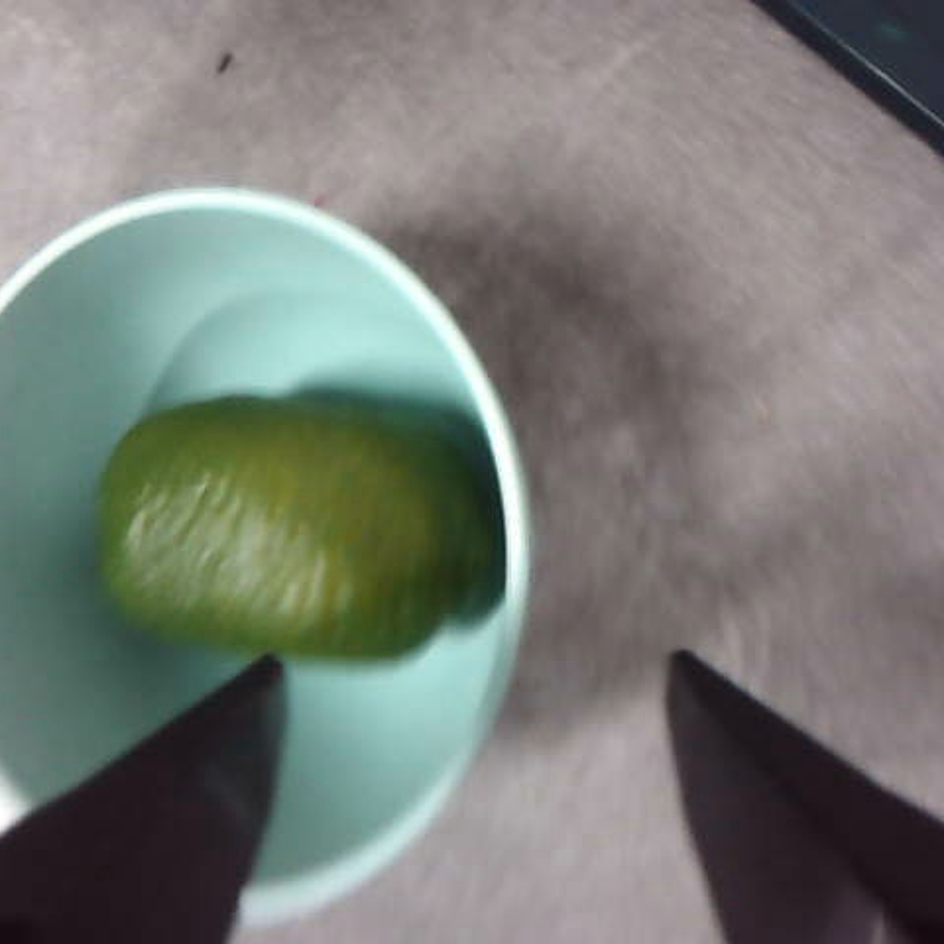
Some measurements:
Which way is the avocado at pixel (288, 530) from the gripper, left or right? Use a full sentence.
To center on the avocado at pixel (288, 530), the arm must translate left.
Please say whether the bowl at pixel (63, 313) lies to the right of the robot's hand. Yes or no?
No.
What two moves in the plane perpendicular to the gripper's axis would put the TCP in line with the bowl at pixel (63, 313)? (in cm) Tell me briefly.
Go 7.8 centimeters left and 3.9 centimeters up.
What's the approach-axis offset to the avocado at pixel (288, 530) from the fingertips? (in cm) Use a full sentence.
Along where the gripper points, the separation between its tips and the avocado at pixel (288, 530) is 3.4 centimeters.
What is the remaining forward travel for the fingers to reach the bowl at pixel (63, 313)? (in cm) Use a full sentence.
The bowl at pixel (63, 313) lies ahead of the gripper tips, along the gripper axis, by 6.5 centimeters.
